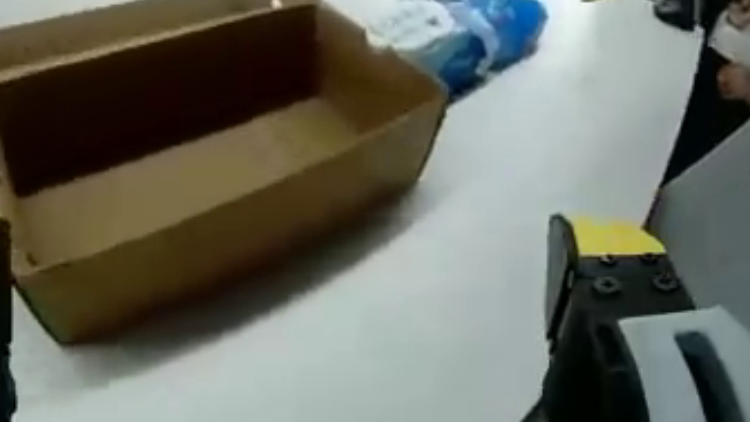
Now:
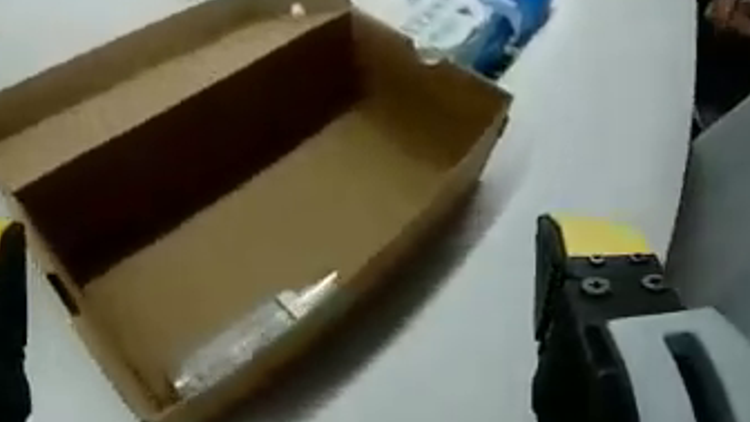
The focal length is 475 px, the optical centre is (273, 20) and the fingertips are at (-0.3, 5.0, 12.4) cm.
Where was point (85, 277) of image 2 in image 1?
[34, 188]
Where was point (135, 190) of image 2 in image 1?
[91, 117]
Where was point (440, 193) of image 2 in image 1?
[350, 151]
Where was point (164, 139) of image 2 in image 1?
[128, 80]
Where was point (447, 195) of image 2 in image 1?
[367, 173]
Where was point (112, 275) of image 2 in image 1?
[55, 190]
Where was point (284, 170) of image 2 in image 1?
[233, 134]
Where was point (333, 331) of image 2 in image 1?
[233, 273]
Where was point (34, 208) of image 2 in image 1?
out of view
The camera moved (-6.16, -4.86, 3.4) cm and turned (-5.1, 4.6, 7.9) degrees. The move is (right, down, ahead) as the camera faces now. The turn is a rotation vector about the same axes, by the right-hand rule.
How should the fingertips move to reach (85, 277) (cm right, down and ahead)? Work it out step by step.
In image 1: (34, 188)
Lens distortion: too large to triangulate
Depth ~ 26.7 cm
Right of the camera ~ -12.6 cm
Down from the camera ~ 17.4 cm
From the fingertips = (right, down, depth) - fingertips = (-12.6, 17.4, 26.7) - (-0.3, 5.0, 12.4) = (-12.3, 12.4, 14.3) cm
If I closed now, would that point be between the fingertips? no
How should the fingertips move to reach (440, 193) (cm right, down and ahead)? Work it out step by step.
In image 1: (350, 151)
Lens distortion: too large to triangulate
Depth ~ 24.0 cm
Right of the camera ~ 9.3 cm
Down from the camera ~ 9.6 cm
From the fingertips = (right, down, depth) - fingertips = (9.3, 9.6, 24.0) - (-0.3, 5.0, 12.4) = (9.6, 4.6, 11.6) cm
If I closed now, would that point be between the fingertips? no
